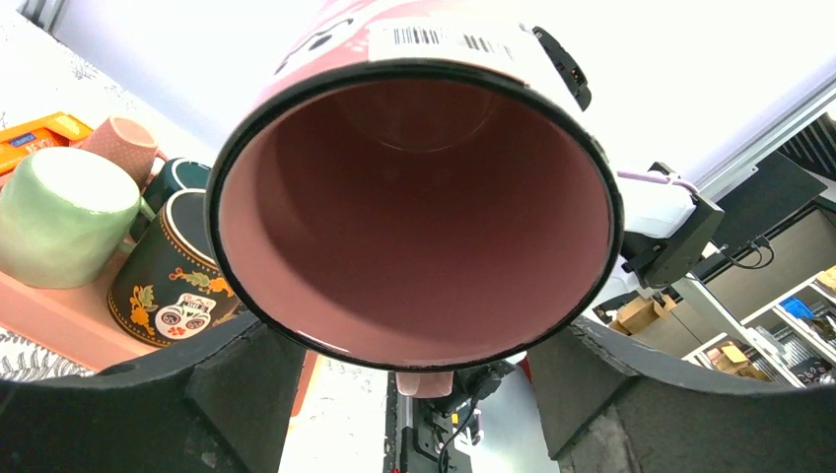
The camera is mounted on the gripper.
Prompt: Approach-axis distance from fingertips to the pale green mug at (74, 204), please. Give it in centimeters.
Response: Around 14.1 cm to go.

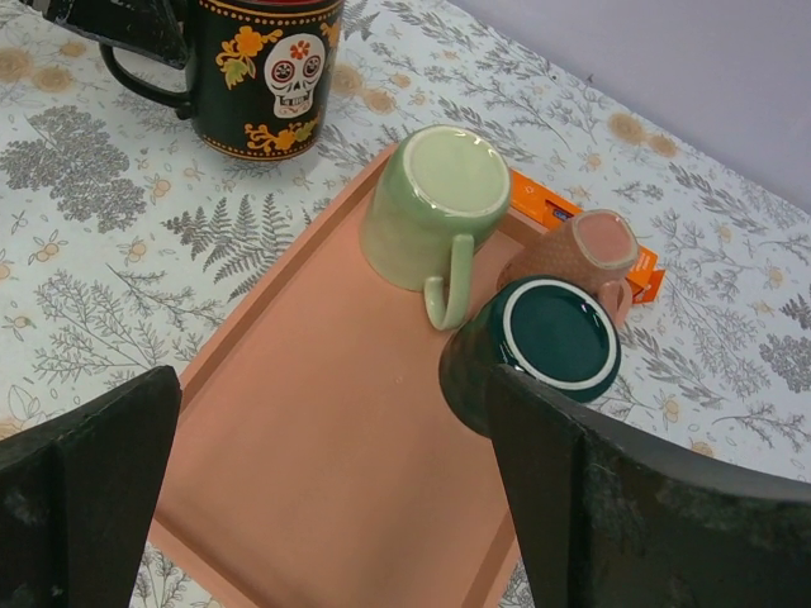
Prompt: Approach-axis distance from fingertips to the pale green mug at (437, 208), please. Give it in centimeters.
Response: Around 17.9 cm to go.

